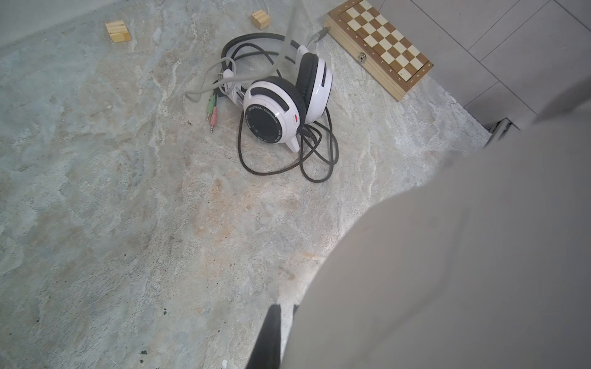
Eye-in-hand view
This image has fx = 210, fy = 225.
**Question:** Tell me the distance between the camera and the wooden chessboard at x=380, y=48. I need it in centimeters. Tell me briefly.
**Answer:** Somewhere near 45.7 cm.

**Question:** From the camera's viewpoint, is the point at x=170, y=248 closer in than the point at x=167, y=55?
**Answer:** yes

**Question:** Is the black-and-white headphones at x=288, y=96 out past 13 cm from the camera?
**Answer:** yes

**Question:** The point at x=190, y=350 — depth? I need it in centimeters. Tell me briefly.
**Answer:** About 27.4 cm.

